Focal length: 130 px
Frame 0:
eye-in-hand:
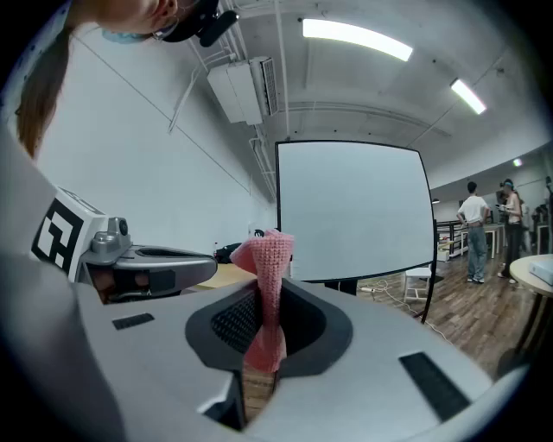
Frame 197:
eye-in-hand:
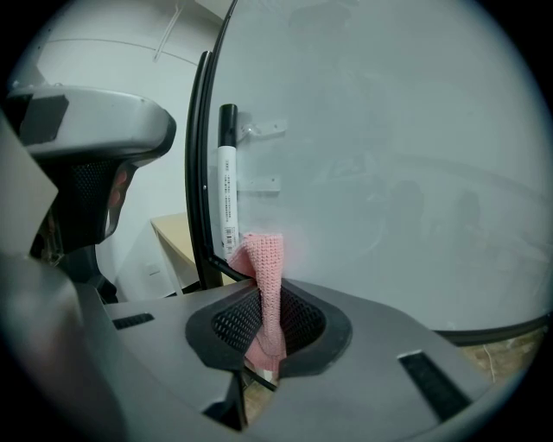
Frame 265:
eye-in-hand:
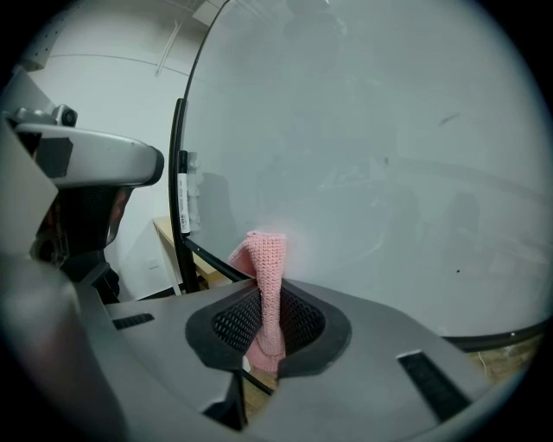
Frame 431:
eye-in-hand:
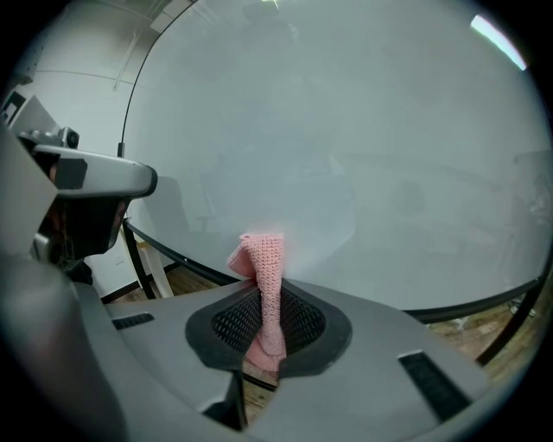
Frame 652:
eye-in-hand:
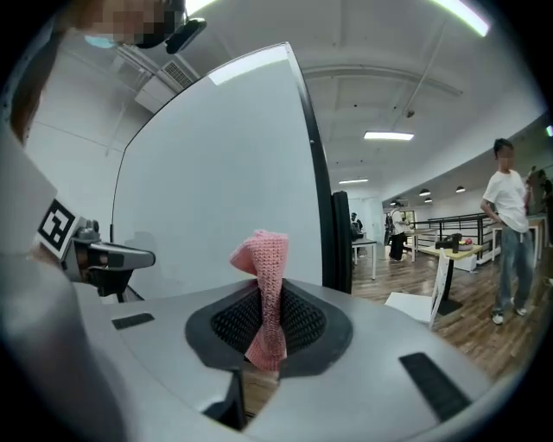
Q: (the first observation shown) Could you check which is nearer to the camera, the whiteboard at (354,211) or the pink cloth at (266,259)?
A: The pink cloth is closer.
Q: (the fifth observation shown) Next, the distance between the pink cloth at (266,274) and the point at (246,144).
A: Just about 0.8 feet.
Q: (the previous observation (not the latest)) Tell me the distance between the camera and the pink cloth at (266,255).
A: I'd estimate 0.3 feet.
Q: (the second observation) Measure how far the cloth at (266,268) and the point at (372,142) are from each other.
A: That's roughly 0.3 feet.
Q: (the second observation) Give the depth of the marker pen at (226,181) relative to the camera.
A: Somewhere near 0.3 feet.
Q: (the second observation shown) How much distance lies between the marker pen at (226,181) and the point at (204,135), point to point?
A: About 0.3 feet, straight-line.
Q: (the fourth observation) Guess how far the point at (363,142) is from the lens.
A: It's 0.2 feet away.
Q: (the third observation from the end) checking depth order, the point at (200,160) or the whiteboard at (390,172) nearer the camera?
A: The whiteboard at (390,172) is the nearer one.
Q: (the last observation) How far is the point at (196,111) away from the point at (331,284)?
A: They're about 1.9 feet apart.
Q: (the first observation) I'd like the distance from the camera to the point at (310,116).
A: Close to 8.0 feet.
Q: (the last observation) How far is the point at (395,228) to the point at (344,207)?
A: 16.2 feet
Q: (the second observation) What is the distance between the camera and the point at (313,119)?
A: 0.2 feet, roughly.
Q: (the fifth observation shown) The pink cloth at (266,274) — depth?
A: Roughly 0.3 feet.
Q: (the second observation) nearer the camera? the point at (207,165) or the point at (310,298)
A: Looks like the point at (310,298).
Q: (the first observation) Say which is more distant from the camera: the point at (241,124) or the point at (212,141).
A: The point at (241,124) is deeper.
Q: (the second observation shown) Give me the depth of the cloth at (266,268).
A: Depth: 0.3 feet.
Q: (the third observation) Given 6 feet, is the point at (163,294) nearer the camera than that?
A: Yes.
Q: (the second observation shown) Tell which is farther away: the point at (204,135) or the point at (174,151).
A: I'd go with the point at (174,151).
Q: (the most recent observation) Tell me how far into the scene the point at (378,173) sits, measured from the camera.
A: Maybe 13.1 feet.
